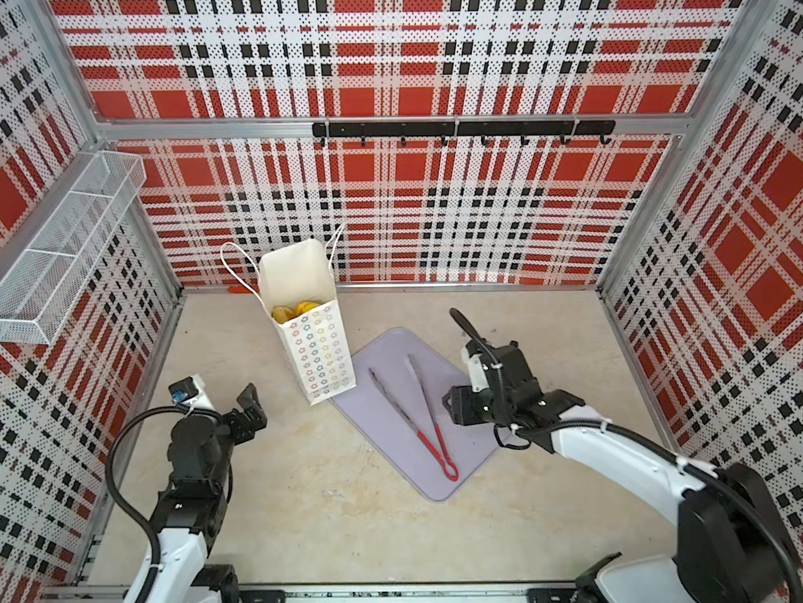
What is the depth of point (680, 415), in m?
0.989
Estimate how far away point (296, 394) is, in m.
1.016
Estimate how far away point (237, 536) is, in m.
0.853
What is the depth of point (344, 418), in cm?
98.7
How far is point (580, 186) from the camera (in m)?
1.046
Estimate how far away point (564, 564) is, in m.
0.813
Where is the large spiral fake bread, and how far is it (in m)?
(283, 313), 0.975 m
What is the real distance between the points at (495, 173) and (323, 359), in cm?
57.0
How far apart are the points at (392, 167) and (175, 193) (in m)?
0.501
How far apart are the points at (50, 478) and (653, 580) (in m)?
0.936
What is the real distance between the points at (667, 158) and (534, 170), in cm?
27.2
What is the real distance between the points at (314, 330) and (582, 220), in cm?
73.8
